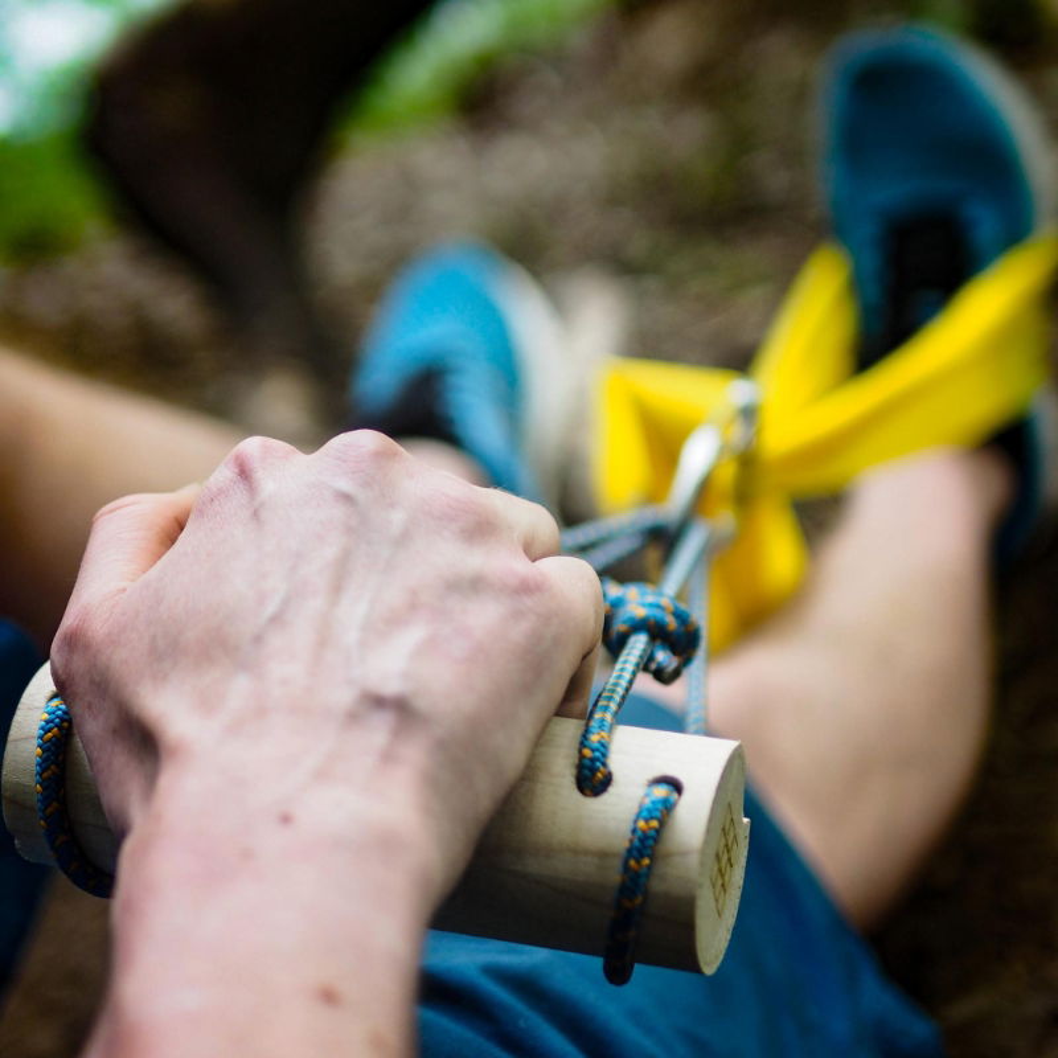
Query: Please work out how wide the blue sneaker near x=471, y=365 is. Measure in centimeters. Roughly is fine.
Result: Approximately 11 cm.
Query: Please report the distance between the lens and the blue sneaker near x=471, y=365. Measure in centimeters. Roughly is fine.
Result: Approximately 81 cm.
